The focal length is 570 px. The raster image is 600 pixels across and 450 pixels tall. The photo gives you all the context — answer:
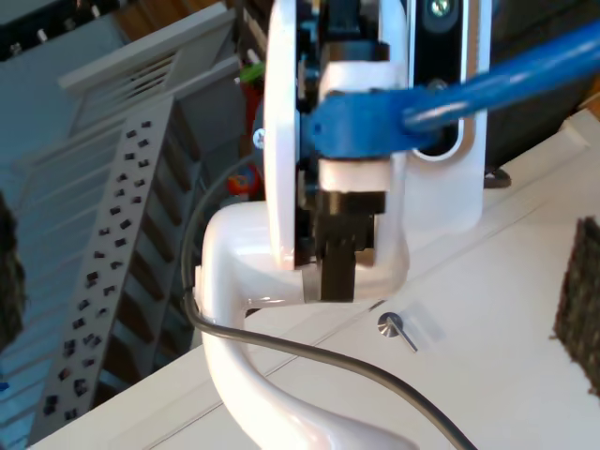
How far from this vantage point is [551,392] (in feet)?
3.751

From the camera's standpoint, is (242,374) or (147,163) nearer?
(242,374)

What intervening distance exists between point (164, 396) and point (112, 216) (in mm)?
1583

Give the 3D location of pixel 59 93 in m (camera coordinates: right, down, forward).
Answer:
(-1.258, -0.660, 2.928)

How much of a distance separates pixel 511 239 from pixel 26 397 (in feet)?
6.733

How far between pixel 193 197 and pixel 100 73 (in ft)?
2.535

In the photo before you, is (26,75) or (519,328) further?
(26,75)

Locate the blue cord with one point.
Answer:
[506, 81]

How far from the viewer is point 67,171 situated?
2752mm

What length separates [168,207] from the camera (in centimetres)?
283.4

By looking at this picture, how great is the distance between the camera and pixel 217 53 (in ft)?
9.685

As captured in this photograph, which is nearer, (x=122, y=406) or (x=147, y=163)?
(x=122, y=406)

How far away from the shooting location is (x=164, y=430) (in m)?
1.133

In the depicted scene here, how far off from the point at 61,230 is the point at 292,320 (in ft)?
5.614

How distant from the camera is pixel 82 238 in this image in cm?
259.0

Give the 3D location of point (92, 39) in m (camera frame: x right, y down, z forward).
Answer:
(-1.142, -0.976, 3.065)

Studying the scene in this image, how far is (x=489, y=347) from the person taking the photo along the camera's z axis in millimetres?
1211

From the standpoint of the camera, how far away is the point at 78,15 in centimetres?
45.1
